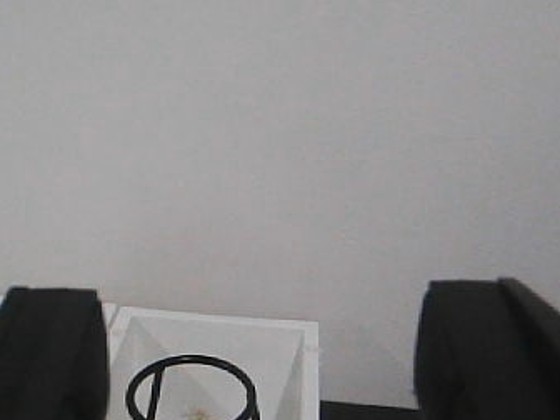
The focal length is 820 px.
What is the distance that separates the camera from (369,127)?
0.651 metres

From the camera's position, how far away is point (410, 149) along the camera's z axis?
2.153 feet

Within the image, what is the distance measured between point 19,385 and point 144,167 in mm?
594

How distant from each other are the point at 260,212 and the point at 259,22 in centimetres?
16.0

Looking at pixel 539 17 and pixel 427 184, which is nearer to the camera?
pixel 539 17

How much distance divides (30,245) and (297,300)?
0.771ft

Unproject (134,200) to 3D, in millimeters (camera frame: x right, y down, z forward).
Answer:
(-123, -8, 689)

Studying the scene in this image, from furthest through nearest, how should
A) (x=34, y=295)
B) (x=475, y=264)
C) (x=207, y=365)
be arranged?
(x=475, y=264)
(x=207, y=365)
(x=34, y=295)

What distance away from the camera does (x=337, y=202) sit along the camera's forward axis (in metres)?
0.678

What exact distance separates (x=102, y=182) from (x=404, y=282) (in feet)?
0.876

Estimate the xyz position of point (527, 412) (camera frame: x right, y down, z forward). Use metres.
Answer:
(0.026, 0.021, 0.089)

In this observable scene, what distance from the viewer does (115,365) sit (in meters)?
0.618

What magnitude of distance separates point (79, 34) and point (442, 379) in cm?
58.4

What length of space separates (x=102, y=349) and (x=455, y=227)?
0.593 meters

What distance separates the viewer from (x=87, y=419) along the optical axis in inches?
4.11

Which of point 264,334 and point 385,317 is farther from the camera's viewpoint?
point 385,317

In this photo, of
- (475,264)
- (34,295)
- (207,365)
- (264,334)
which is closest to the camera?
(34,295)

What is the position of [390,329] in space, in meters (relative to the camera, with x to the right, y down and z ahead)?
(0.094, 0.101, 0.719)

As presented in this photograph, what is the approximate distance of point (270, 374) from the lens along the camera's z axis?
2.132ft

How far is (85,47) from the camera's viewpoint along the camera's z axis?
2.095 feet

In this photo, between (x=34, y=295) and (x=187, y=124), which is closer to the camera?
(x=34, y=295)

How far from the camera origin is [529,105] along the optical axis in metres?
0.637

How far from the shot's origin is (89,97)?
0.655 metres
